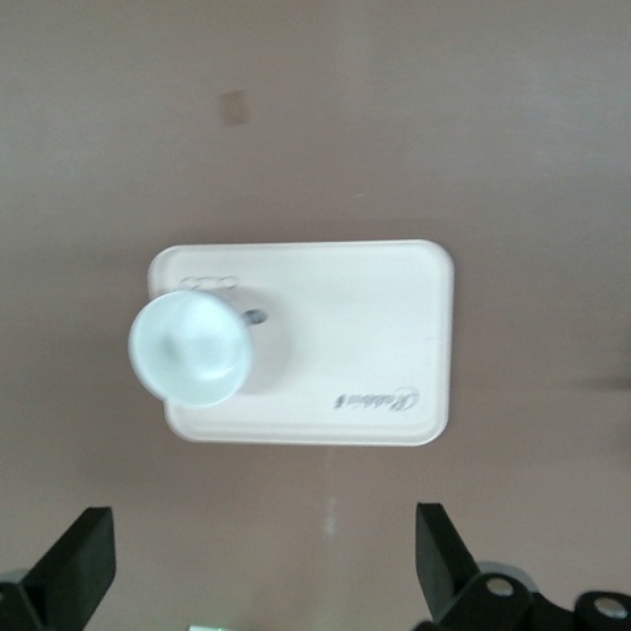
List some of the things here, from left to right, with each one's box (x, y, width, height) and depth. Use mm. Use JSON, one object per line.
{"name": "white cup", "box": [129, 289, 134, 119], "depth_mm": 538}
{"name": "white plastic tray", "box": [149, 241, 305, 205], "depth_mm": 532}

